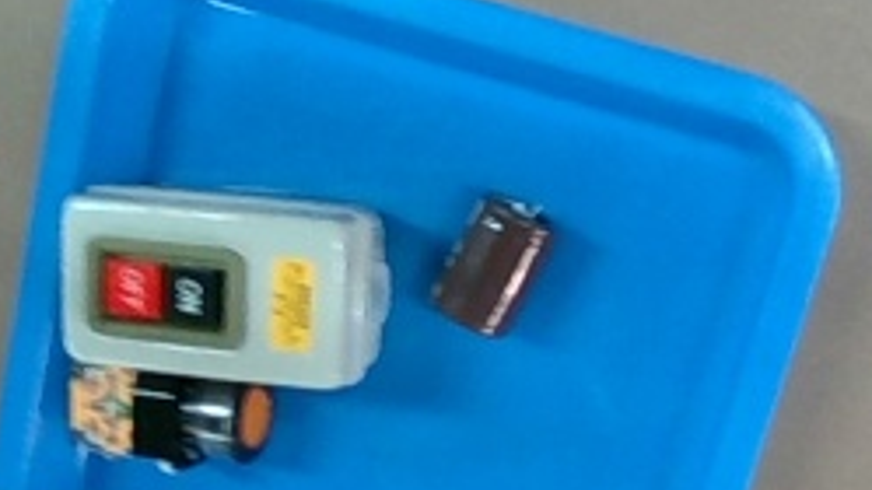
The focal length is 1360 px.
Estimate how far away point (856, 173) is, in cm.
44.8
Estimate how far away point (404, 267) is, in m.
0.48
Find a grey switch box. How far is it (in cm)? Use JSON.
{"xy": [218, 292], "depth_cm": 43.9}
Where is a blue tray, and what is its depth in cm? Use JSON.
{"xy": [709, 449], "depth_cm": 45.5}
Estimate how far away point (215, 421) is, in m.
0.47
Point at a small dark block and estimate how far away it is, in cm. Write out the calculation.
Position in the image: (499, 264)
Edge pixels: (462, 322), (525, 209)
Apparent span = sqrt((525 - 462)**2 + (322 - 209)**2) = 129 px
Real span ~ 4.3 cm
Distance = focal length * real span / apparent span = 1360 * 4.3 / 129 = 45.3 cm
